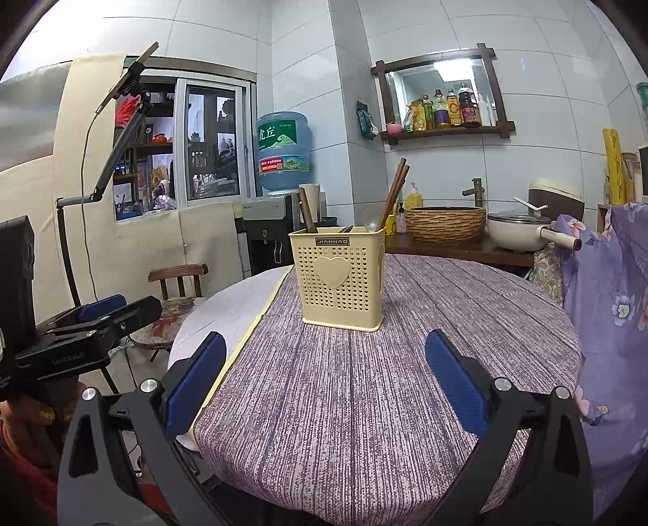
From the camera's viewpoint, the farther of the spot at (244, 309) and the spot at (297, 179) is the spot at (297, 179).
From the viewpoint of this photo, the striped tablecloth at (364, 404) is 222 mm away.
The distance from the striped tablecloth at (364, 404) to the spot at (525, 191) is 1282 mm.
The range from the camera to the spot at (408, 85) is 1128 mm.
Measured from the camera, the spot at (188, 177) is 1004 mm away.
